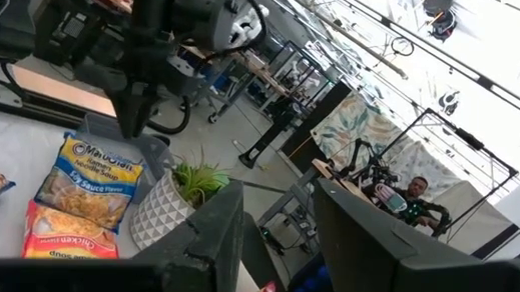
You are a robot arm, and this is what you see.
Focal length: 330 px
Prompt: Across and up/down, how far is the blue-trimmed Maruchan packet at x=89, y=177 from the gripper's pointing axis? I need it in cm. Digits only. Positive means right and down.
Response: [-24.1, 16.8]

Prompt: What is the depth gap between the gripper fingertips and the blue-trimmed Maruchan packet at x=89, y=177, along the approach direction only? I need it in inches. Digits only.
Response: 12.9

